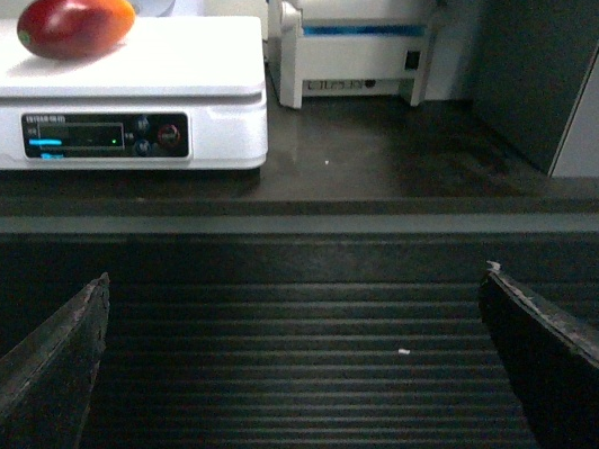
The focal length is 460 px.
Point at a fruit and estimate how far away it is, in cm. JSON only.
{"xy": [77, 21], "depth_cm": 37.1}
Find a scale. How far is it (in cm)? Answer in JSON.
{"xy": [175, 100], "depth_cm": 35.0}
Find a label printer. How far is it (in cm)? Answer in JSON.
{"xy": [352, 9], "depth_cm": 47.9}
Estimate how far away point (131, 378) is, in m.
0.46
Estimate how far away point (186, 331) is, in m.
0.42
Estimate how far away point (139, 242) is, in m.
0.38
